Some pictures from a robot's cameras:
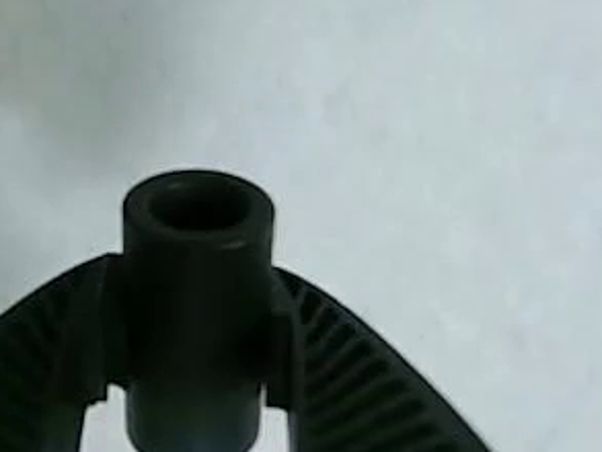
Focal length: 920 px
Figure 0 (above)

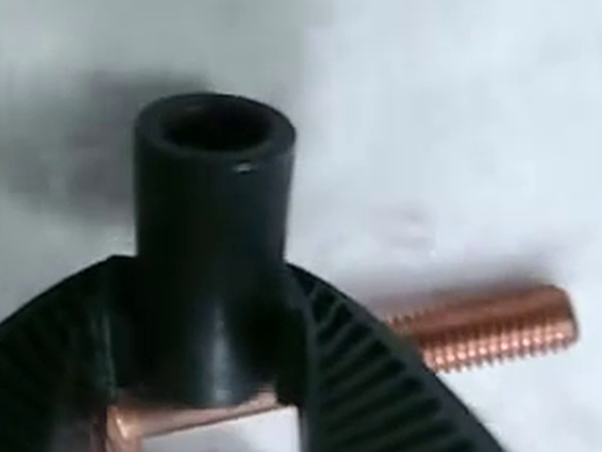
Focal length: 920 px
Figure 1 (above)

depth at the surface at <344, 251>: 13.0cm.
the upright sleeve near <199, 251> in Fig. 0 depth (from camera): 11.1cm.
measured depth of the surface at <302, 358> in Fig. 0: 11.0cm.
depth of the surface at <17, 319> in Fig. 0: 11.2cm.
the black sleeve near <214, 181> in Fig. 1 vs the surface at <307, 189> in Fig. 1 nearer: The black sleeve near <214, 181> in Fig. 1.
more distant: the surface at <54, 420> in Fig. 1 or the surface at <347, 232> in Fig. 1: The surface at <347, 232> in Fig. 1.
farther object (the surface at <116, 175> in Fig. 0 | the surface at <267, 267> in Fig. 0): The surface at <116, 175> in Fig. 0.
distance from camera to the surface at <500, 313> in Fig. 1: 13.3cm.
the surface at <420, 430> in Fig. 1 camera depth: 10.0cm.
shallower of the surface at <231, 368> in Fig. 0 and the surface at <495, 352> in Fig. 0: The surface at <231, 368> in Fig. 0.
